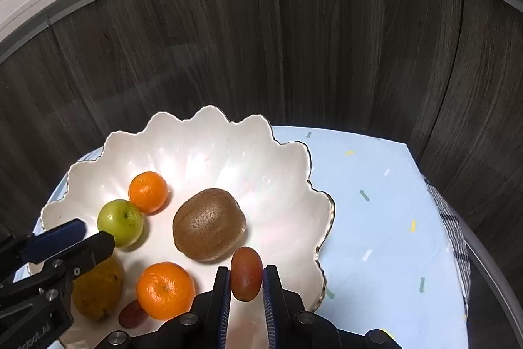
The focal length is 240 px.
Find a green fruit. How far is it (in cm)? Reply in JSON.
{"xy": [121, 219], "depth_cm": 19.9}
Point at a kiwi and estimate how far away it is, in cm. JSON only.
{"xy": [208, 224], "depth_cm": 17.9}
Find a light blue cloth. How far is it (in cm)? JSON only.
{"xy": [376, 255], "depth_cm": 19.3}
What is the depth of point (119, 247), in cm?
20.9
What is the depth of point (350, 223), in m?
0.218
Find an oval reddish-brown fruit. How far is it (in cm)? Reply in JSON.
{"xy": [247, 269], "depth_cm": 11.6}
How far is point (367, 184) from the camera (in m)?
0.241
